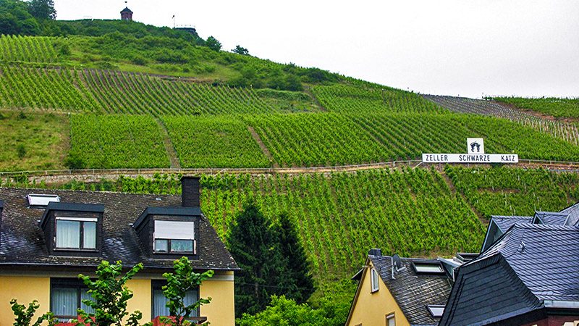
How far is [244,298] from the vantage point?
45281 millimetres

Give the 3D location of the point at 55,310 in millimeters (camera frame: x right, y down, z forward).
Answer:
(-6552, 4122, 26984)

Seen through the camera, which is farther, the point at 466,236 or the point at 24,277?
the point at 466,236

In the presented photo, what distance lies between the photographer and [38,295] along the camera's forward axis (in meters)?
26.8

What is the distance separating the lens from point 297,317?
120 feet

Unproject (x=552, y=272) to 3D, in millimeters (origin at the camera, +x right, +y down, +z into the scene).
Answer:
(5789, 2397, 21219)

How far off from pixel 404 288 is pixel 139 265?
13.7m

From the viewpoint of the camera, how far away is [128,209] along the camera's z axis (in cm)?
3228

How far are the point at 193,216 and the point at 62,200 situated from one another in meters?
5.07

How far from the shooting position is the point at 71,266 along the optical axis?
27.3 metres

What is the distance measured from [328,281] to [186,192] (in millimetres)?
30888

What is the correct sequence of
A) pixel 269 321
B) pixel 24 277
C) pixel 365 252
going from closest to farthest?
pixel 24 277, pixel 269 321, pixel 365 252

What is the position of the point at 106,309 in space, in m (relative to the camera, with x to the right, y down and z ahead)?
(-4.37, 3.49, 22.98)

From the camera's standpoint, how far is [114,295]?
2105cm

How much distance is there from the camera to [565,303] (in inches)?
779

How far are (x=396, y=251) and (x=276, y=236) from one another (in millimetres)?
18219

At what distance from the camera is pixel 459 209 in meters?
79.2

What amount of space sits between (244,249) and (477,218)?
33721 millimetres

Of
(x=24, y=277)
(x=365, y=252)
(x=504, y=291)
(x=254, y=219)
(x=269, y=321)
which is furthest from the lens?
(x=365, y=252)

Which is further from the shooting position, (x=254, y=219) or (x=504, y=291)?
(x=254, y=219)

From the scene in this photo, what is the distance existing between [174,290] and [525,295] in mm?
7525

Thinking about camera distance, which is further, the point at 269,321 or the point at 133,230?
the point at 269,321

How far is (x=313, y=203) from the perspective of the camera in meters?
78.4
